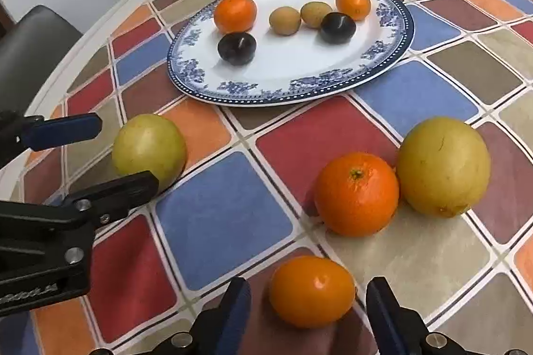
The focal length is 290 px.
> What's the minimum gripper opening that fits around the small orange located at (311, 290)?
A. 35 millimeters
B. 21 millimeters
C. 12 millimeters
A
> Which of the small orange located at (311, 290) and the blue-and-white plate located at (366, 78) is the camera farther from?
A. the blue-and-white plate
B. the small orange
A
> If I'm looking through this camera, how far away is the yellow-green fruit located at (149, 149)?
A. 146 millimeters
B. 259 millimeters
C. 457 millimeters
A
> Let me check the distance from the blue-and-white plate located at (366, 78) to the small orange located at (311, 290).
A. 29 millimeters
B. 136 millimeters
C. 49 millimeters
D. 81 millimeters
B
